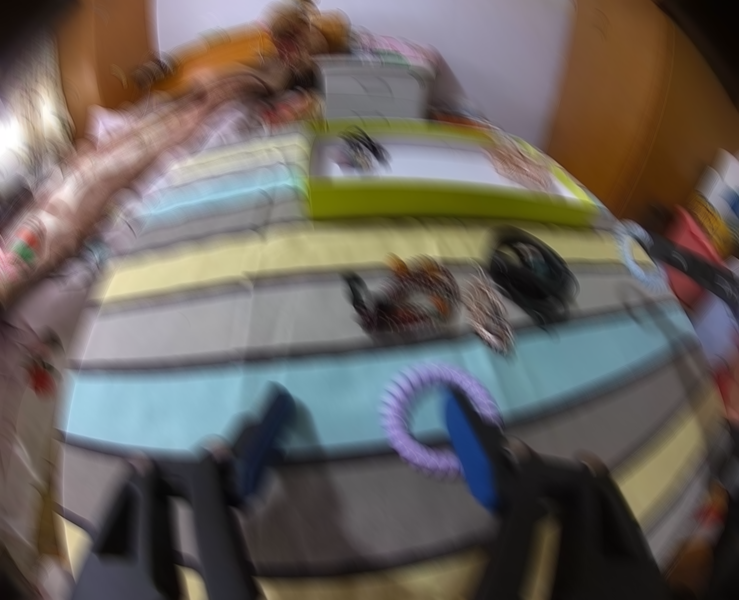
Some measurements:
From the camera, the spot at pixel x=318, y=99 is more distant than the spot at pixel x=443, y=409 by 73.1cm.
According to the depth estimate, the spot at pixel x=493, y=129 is 97.6cm from the camera.
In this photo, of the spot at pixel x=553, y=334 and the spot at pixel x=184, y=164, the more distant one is the spot at pixel x=184, y=164.
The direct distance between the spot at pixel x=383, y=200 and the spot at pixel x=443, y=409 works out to 14.1cm.
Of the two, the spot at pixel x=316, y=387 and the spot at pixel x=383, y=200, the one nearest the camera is the spot at pixel x=316, y=387.
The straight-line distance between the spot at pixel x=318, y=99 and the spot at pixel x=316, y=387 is 114.3cm.
